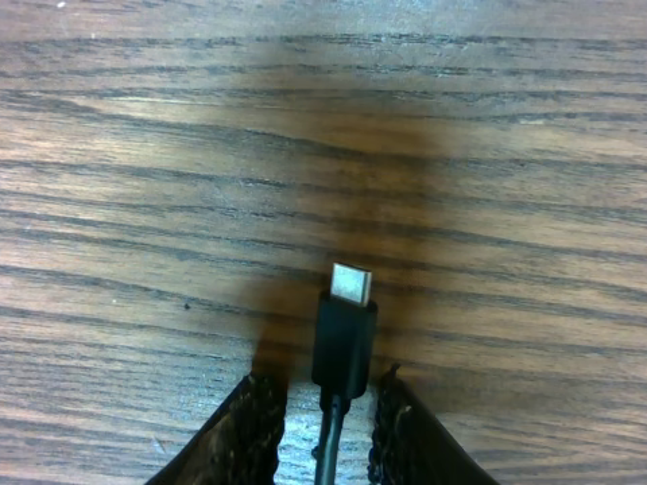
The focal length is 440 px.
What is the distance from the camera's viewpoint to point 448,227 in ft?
0.289

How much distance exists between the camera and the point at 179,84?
0.083m

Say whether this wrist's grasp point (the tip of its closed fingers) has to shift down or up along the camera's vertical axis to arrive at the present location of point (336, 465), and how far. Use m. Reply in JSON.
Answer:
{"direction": "down", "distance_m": 0.018}

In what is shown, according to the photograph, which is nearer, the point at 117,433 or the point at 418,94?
the point at 418,94

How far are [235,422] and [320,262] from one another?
3.5 centimetres

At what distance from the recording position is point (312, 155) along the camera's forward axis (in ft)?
0.281

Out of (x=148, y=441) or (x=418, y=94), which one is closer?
(x=418, y=94)

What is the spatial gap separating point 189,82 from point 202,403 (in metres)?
0.070

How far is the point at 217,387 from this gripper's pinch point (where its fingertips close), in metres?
0.027

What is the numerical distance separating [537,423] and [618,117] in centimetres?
6.8

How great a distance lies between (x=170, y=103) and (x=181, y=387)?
62 millimetres

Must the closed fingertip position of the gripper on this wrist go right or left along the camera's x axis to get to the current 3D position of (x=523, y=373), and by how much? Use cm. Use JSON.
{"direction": "right", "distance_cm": 4.2}

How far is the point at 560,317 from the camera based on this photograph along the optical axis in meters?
0.092

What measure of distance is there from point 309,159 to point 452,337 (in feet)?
0.159

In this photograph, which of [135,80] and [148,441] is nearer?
[135,80]

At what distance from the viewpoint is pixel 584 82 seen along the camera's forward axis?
0.080m

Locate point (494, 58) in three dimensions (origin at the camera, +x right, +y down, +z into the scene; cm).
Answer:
(3.2, -3.4, 7.9)

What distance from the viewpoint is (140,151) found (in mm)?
87

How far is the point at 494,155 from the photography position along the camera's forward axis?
0.275 feet

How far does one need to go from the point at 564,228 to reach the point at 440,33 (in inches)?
1.79

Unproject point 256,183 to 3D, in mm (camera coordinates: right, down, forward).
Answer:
(-13, -12, 87)

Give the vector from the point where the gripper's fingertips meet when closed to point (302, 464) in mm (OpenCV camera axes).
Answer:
(-7, 18, 9)

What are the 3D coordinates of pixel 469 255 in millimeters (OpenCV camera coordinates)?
(30, 3, 89)

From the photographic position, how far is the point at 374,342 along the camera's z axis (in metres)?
0.095

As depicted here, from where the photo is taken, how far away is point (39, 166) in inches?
3.49
